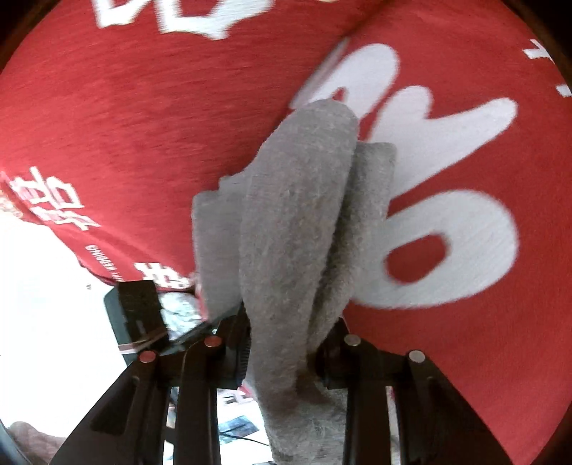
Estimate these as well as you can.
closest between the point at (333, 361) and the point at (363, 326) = The point at (333, 361)
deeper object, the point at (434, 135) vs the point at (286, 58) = The point at (286, 58)
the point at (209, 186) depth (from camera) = 26.7 cm
